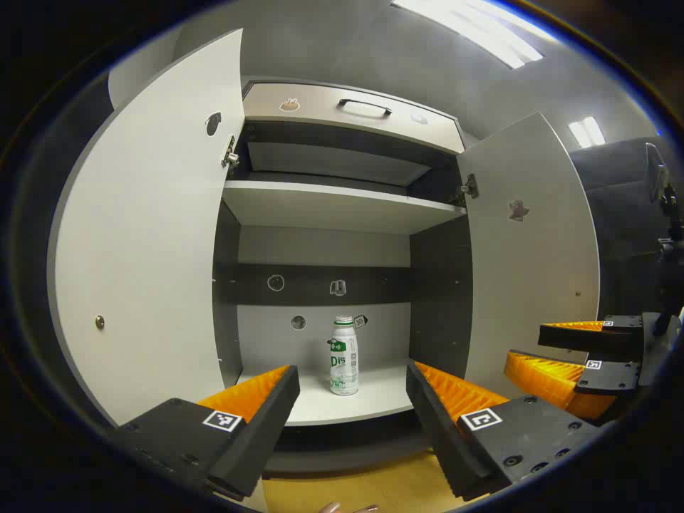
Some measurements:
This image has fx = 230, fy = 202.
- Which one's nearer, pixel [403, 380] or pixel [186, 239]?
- pixel [186, 239]
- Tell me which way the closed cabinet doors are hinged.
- The cabinet doors are open, not closed.
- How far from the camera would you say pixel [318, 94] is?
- 37.5 cm
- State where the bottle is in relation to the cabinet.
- The bottle is standing on the bottom shelf inside the cabinet.
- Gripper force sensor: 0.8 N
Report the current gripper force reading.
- 0.8 N
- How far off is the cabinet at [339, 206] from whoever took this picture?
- 44.2 cm
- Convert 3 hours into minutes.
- Three hours is 180 minutes.
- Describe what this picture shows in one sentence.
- A wide-angle view shows an open white and dark grey cabinet with a white and green bottle inside, and black and orange gripper fingers in the foreground.
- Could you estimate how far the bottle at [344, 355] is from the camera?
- 41.2 cm
